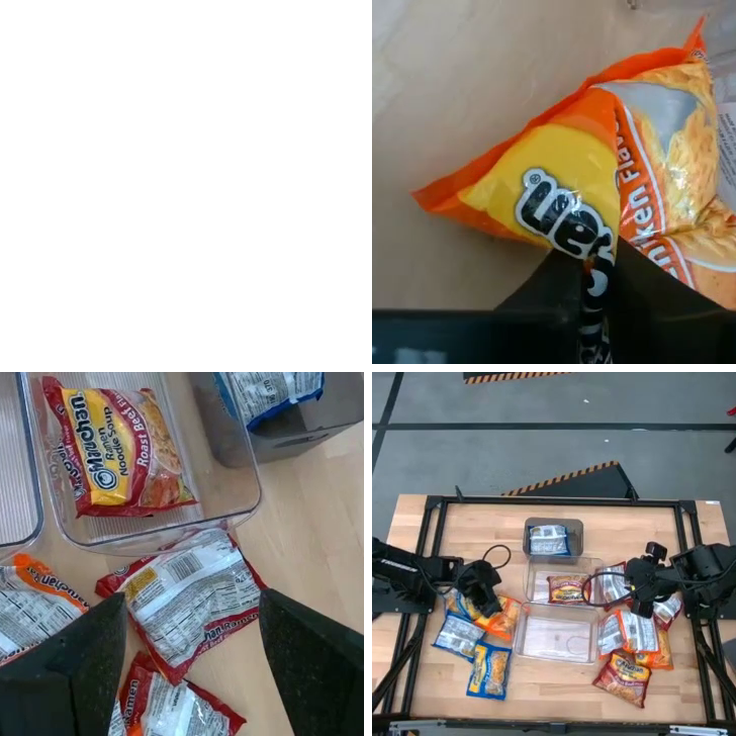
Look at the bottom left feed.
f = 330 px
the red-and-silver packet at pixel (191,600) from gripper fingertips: 7.7 inches
